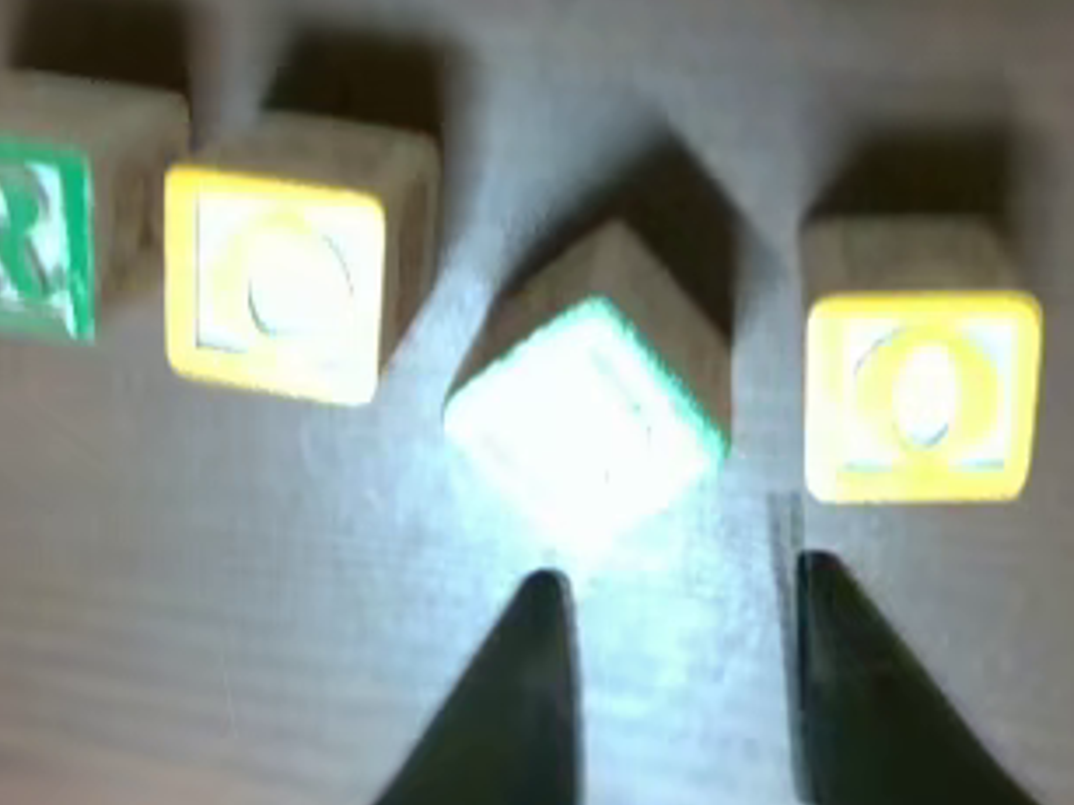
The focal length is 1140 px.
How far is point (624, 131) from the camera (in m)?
0.172
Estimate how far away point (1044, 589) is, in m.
0.194
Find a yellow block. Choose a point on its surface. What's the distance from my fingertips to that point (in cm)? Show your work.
Where the fingertips would meet: at (655, 660), depth ≈ 9.5 cm
Yellow block: at (274, 243), depth ≈ 14.9 cm
Forward = object depth - fingertip depth = 14.9 - 9.5 = 5.4 cm
Right of the fingertips ≈ -5.0 cm
Down from the fingertips ≈ -3.5 cm
Distance = √(forward² + right² + down²) = √(5.4² + (-5.0)² + (-3.5)²) = 8.1 cm
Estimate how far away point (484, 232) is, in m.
0.179
